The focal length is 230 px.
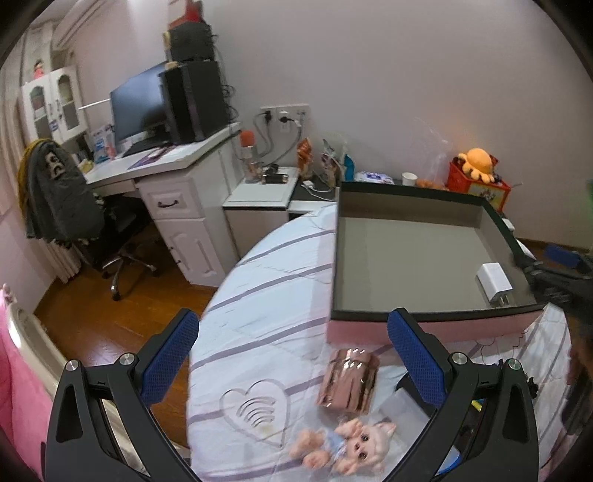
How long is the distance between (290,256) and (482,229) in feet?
1.133

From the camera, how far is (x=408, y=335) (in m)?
0.083

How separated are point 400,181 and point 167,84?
1.209 metres

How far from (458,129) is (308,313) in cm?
122.6

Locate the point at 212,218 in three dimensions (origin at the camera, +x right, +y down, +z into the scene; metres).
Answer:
(-0.333, -0.108, 0.928)

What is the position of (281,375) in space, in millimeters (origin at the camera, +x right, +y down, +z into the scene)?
(-9, 125, 192)

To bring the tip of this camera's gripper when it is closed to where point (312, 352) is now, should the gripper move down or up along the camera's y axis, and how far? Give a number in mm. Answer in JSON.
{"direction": "down", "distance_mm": 73}

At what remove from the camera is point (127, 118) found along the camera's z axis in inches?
37.87

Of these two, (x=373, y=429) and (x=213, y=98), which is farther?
(x=213, y=98)

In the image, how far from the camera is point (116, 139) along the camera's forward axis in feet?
3.485

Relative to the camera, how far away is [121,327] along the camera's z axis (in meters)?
1.003

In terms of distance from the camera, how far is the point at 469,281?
23.9 centimetres

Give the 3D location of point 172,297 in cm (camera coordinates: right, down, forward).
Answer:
(-68.4, 30.7, 116.4)

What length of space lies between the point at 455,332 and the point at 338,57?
3.709ft

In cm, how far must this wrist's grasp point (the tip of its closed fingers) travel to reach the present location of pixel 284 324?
11.7

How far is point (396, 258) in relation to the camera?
0.948 feet

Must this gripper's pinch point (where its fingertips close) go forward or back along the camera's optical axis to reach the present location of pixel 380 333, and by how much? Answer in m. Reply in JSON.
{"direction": "forward", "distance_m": 0.061}

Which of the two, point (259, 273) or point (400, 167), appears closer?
point (259, 273)

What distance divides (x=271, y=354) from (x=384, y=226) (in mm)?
253

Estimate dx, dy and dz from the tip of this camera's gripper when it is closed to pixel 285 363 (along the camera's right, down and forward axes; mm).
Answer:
(-5, 82, 70)

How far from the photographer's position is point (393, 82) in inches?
31.40

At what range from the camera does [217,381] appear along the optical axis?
0.615ft

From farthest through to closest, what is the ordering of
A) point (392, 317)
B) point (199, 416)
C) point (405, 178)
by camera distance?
point (405, 178) → point (199, 416) → point (392, 317)

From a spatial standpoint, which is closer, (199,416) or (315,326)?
(199,416)

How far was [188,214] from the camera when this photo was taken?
2.811 ft

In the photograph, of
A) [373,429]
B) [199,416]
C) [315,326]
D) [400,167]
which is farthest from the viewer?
[400,167]

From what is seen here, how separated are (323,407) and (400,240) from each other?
0.830 ft
